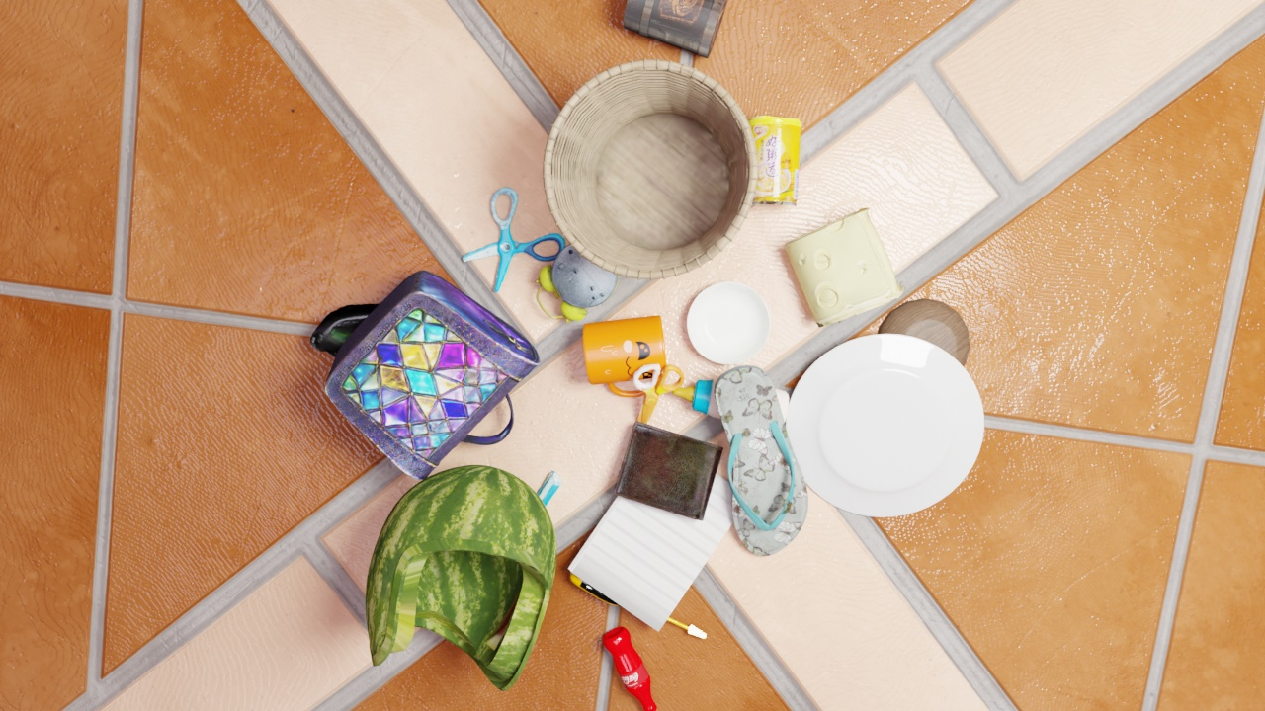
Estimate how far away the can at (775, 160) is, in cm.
109.9
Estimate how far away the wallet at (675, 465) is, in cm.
115.4
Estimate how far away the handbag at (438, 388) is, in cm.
111.8
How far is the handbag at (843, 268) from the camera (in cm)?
110.2
